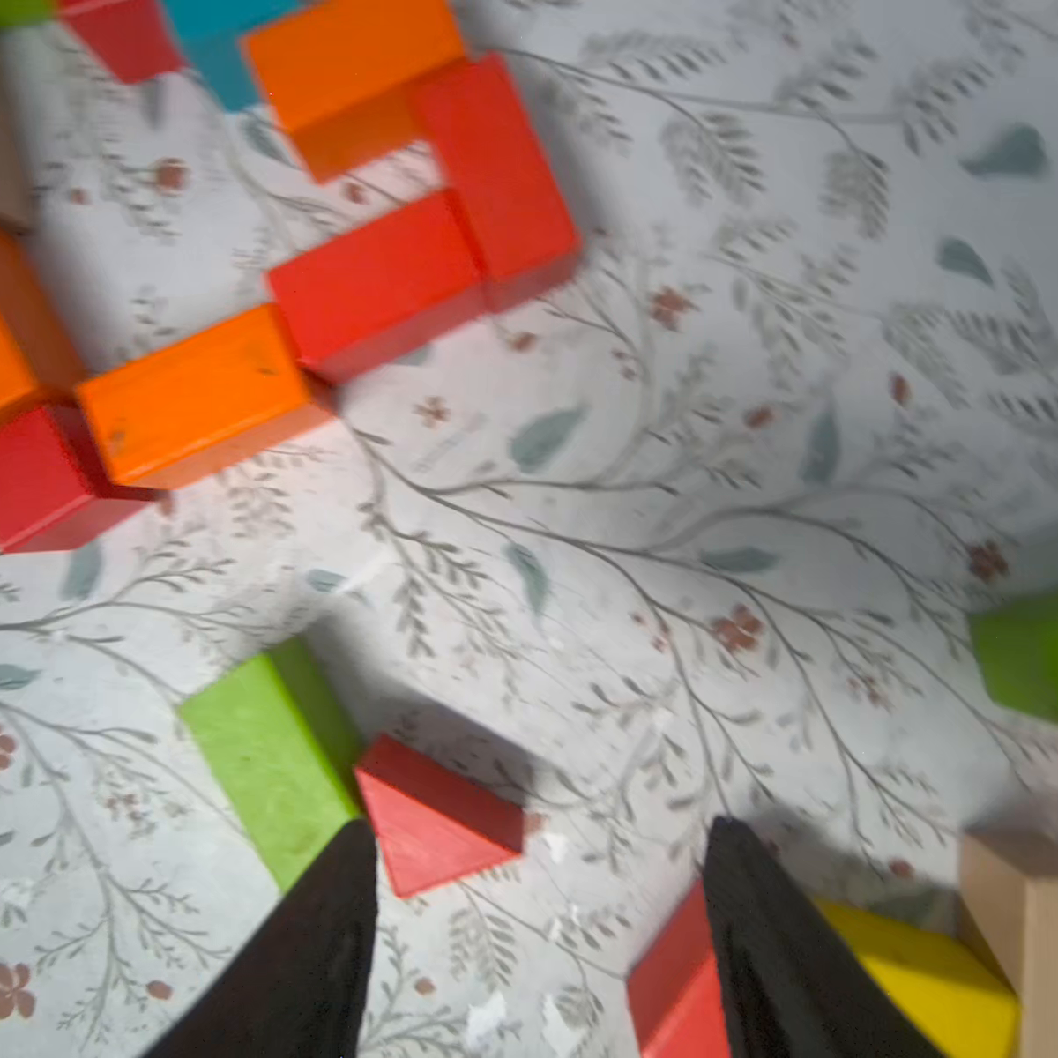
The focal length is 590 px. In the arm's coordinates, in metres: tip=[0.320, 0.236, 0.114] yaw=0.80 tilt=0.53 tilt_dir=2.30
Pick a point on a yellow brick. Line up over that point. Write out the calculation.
Yellow brick: pixel (950, 997)
Spot straight below the gripper: (540, 700)
Error right in the image ≈ 0.123 m
Error up in the image ≈ -0.077 m
Image right, in the arm's axes = (cos(yaw), sin(yaw)) = (cos(0.80), sin(0.80)) = (0.697, 0.717)
Image up, in the arm's axes = (-sin(yaw), cos(yaw)) = (-0.717, 0.697)
Move = error right · image right + error up · image up = 0.123 · (0.697, 0.717) + (-0.077) · (-0.717, 0.697) = (0.141, 0.035) m
Target = tip + move = (0.320, 0.236) + (0.141, 0.035) = (0.461, 0.271) m
Length of the move = √(0.141² + 0.035²) = 0.145 m
Already lined up (within 0.02 m)? 0.145 ≥ 0.02, so no
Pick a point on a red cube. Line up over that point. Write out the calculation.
Red cube: pixel (33, 475)
Spot straight below the gripper: (540, 700)
Error right in the image ≈ -0.145 m
Error up in the image ≈ 0.065 m
Image right, in the arm's axes = (cos(yaw), sin(yaw)) = (cos(0.80), sin(0.80)) = (0.697, 0.717)
Image up, in the arm's axes = (-sin(yaw), cos(yaw)) = (-0.717, 0.697)
Move = error right · image right + error up · image up = -0.145 · (0.697, 0.717) + 0.065 · (-0.717, 0.697) = (-0.148, -0.059) m
Target = tip + move = (0.320, 0.236) + (-0.148, -0.059) = (0.172, 0.177) m
Length of the move = √((-0.148)² + (-0.059)²) = 0.159 m
Already lined up (within 0.02 m)? 0.159 ≥ 0.02, so no
